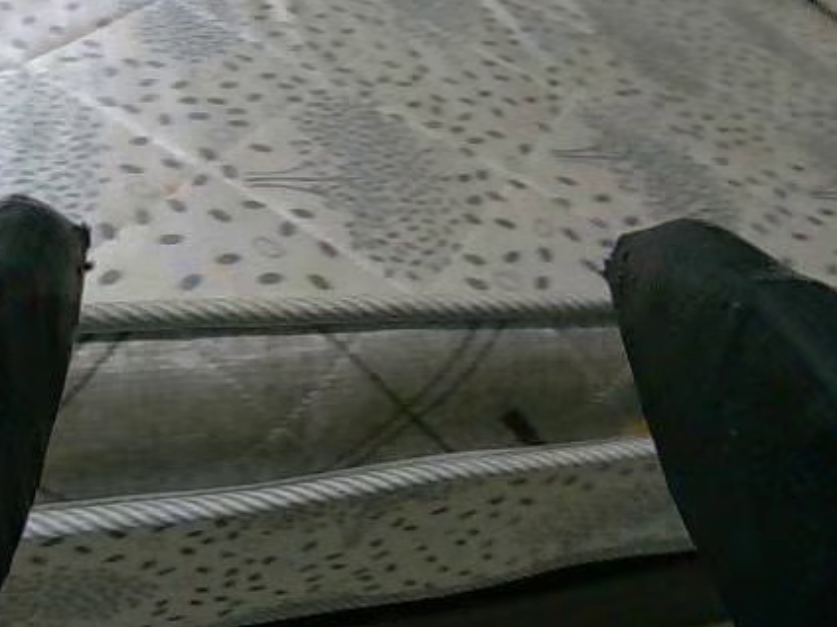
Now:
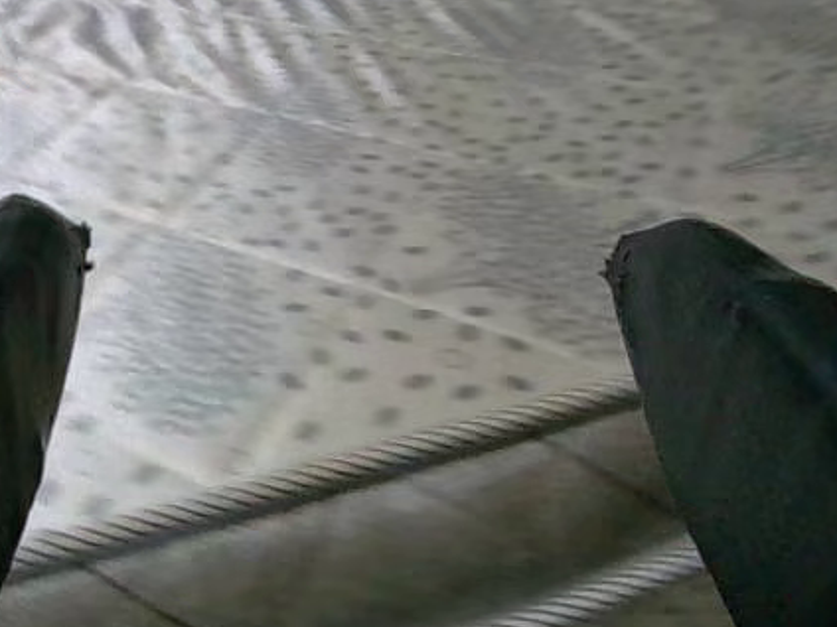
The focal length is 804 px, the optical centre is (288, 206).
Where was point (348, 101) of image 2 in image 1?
[240, 5]
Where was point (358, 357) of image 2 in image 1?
[177, 225]
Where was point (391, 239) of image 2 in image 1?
[242, 133]
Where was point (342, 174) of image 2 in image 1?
[213, 66]
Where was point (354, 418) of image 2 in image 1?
[156, 275]
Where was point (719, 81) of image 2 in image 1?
[578, 83]
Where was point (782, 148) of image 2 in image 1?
[611, 151]
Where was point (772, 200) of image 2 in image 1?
[588, 189]
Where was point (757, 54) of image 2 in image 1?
[617, 70]
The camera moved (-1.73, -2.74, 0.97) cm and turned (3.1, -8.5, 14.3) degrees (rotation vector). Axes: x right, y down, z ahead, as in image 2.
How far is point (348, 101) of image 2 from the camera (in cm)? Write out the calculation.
Same point in image 1: (240, 5)
Lens distortion: small
Without the rotation = (240, 5) rotated by (-3.1, 8.5, -14.3) degrees = (316, 54)
Shift in y = 54 - 101 = -47 px
Pixels from centre = 54 - 206 = -152 px
Depth = (focal length * move down - pixels from centre * move ahead) / shift = (804 * (-2.74) - (-152) * 0.97) / (-47) = (-2202.96 - (-147.44)) / (-47) = -2055.52 / (-47) = 43.7 cm
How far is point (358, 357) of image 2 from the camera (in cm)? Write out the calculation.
Same point in image 1: (177, 225)
Lens distortion: small
Without the rotation = (177, 225) rotated by (-3.1, 8.5, -14.3) degrees = (309, 280)
Shift in y = 280 - 357 = -77 px
Pixels from centre = 280 - 206 = 74 px
Depth = (focal length * move down - pixels from centre * move ahead) / shift = (804 * (-2.74) - 74 * 0.97) / (-77) = (-2202.96 - 71.78) / (-77) = -2274.74 / (-77) = 29.5 cm
